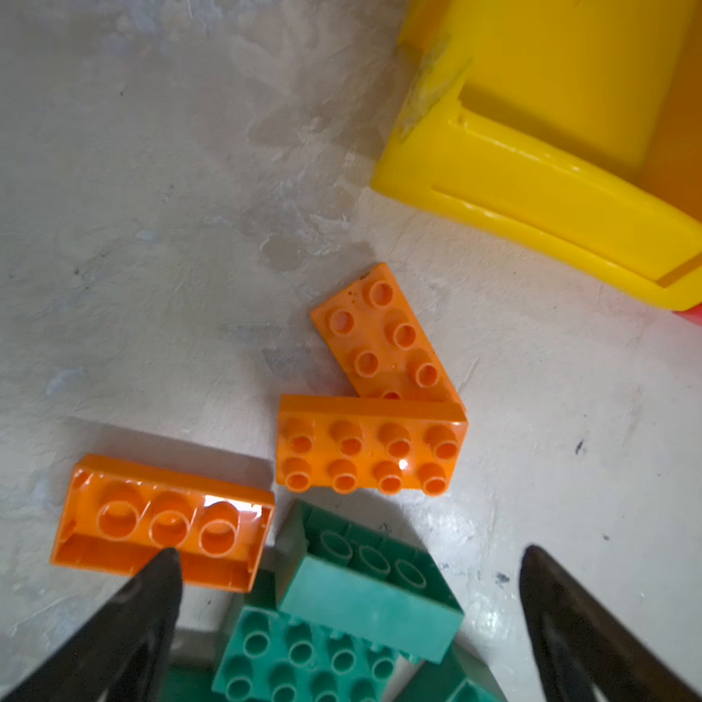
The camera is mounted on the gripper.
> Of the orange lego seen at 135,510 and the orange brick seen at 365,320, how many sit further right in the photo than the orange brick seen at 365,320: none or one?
none
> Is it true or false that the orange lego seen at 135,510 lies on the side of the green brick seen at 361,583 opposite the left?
false
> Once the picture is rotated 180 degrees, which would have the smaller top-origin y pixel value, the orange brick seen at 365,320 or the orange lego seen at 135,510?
the orange lego
